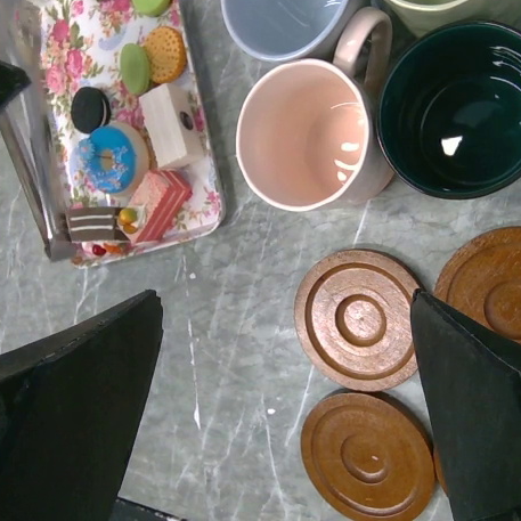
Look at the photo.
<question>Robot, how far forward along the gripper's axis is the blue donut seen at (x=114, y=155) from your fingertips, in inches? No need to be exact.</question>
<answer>9 inches forward.</answer>
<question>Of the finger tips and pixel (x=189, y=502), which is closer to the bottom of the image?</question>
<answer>Pixel (x=189, y=502) is closer to the bottom edge than the finger tips.</answer>
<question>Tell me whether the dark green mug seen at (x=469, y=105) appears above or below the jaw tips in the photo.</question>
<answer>The dark green mug seen at (x=469, y=105) appears above the jaw tips in the photo.</answer>
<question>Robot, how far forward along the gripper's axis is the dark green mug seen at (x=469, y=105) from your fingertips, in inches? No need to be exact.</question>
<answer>7 inches forward.</answer>
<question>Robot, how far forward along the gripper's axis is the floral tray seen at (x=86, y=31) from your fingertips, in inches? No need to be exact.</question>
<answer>15 inches forward.</answer>
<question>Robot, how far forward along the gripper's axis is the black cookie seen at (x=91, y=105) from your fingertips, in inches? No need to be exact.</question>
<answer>12 inches forward.</answer>
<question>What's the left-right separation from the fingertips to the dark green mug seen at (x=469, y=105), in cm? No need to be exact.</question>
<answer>From here, 11 centimetres right.</answer>
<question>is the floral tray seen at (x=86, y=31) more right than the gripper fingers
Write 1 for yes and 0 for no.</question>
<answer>0</answer>
